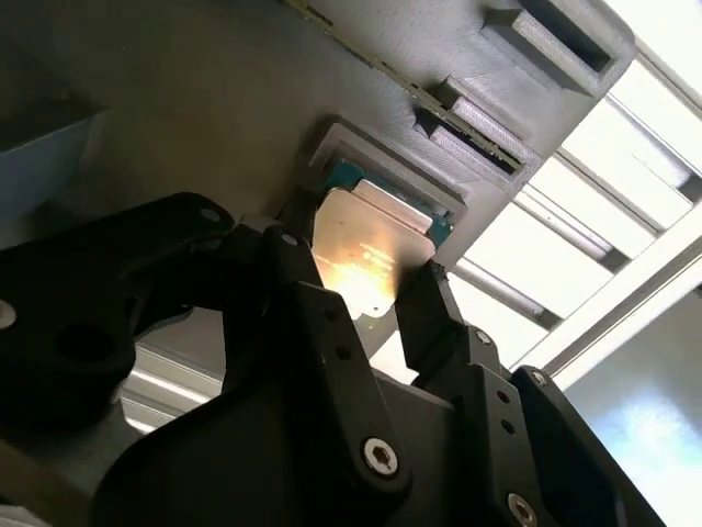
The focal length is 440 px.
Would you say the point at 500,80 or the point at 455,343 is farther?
the point at 500,80

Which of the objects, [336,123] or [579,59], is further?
[336,123]

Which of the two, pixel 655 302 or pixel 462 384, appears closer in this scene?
pixel 462 384

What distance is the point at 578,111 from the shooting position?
150 millimetres

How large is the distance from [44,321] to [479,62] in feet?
0.460

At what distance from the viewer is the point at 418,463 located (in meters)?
0.073

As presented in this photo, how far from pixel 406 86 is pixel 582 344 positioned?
16.1 centimetres

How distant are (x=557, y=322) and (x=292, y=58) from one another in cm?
16.9

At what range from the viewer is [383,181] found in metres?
0.143

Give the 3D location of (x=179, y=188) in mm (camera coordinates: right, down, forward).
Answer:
(-65, -28, 165)

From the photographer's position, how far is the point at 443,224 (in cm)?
14.5

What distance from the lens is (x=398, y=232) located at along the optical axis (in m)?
0.142

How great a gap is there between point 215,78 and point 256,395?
0.375 feet

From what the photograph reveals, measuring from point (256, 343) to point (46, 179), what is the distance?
0.324 ft

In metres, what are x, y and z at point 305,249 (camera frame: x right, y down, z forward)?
(-0.011, -0.003, 0.110)

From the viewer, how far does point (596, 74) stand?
0.404 feet

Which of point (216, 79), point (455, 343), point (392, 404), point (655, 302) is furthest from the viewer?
point (655, 302)

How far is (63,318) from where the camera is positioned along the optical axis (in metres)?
0.063

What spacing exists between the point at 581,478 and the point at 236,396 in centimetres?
7.2

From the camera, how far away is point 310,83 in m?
0.146

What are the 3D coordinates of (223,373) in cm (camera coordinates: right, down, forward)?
(-6.5, 5.7, 22.3)

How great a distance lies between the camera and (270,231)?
0.111 metres

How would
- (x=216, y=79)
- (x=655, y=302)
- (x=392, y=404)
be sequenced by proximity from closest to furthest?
(x=392, y=404)
(x=216, y=79)
(x=655, y=302)
